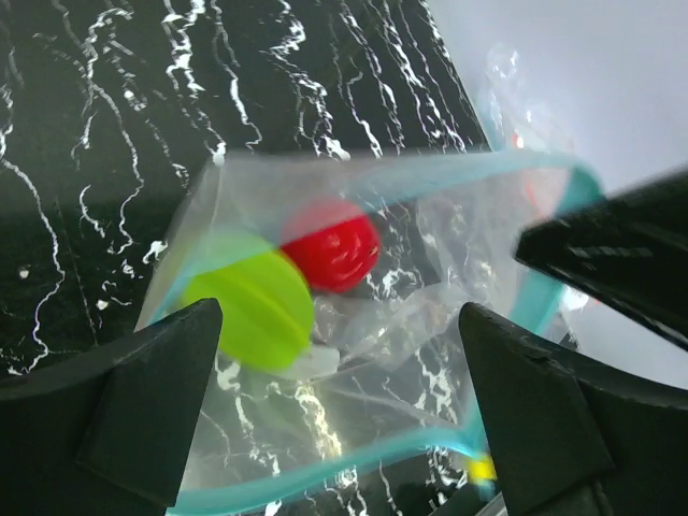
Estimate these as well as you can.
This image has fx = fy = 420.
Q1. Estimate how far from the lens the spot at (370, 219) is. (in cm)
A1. The depth is 42.8 cm.

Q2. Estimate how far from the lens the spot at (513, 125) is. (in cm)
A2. The depth is 59.3 cm.

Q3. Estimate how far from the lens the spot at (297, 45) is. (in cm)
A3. The depth is 44.7 cm.

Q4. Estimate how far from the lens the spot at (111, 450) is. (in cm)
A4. The depth is 8.1 cm.

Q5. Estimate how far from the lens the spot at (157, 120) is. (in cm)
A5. The depth is 34.2 cm.

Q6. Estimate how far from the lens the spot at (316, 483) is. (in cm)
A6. The depth is 31.7 cm.

